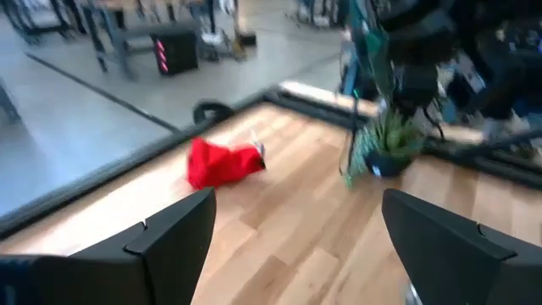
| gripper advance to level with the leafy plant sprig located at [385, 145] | 37.8 cm. |
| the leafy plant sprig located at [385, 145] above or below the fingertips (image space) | Above. |
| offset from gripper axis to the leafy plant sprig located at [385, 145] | Right by 19.3 cm, down by 9.8 cm. |
